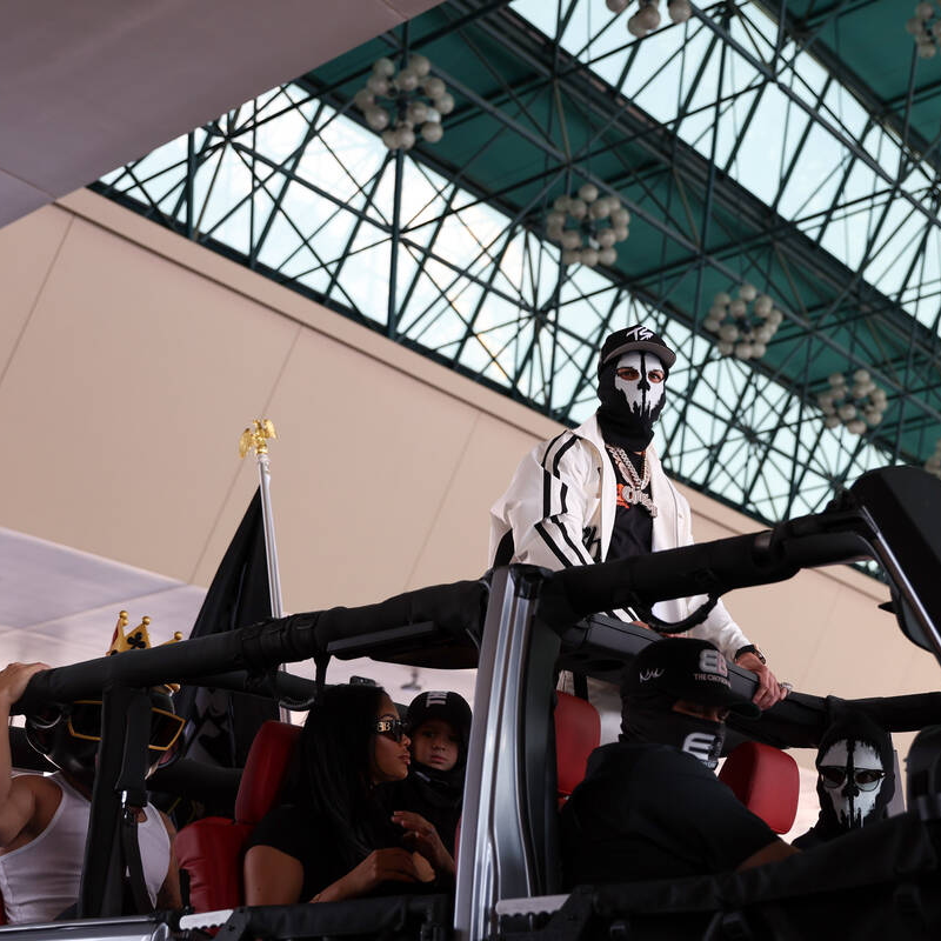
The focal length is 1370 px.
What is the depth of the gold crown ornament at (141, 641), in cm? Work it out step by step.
Opposite edges: (107, 651), (180, 686)
True span ≈ 23.6 cm
Span in pixels = √((180 − 107)² + (686 − 651)²) = 81 px
Depth = focal length × true span ÷ span in pixels = 1370 × 23.6 ÷ 81 = 399.2 cm
